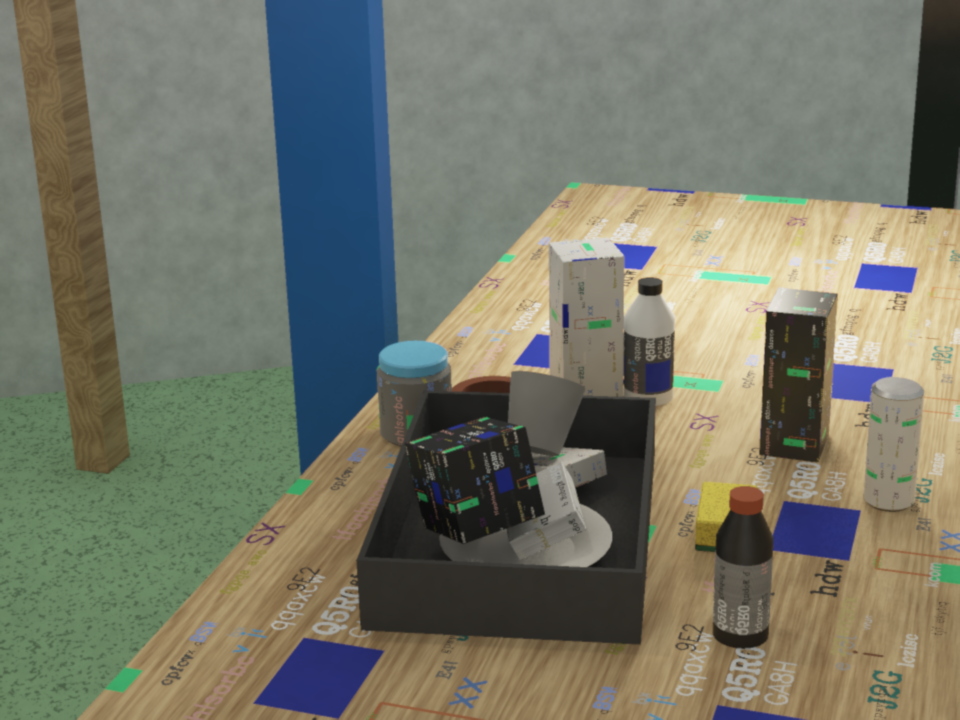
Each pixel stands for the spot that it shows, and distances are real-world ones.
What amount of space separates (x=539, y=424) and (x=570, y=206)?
1.036 m

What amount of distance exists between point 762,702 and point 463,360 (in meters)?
0.808

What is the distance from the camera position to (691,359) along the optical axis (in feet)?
6.878

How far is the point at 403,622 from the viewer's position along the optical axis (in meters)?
1.517

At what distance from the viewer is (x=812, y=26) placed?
4.365 m

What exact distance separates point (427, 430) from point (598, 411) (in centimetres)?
19.3

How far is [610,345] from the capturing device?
1951 millimetres

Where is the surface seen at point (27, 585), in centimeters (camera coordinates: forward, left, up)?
(337.1, 93.0, -46.3)

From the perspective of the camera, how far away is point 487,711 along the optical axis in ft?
4.605

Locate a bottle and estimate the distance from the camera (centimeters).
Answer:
(649, 344), 193.7 centimeters

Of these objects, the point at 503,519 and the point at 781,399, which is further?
the point at 781,399

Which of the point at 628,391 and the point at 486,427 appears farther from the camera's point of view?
the point at 628,391

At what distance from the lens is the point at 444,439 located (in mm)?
1594

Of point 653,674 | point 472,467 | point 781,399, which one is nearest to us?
point 653,674

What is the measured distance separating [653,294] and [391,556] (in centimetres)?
49.4

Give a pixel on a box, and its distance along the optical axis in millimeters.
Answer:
(555,517), 1608 millimeters

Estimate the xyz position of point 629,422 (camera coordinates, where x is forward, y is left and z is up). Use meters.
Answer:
(1.819, -0.166, -0.069)

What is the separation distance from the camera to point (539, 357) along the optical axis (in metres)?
2.115

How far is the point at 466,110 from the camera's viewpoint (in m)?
4.238
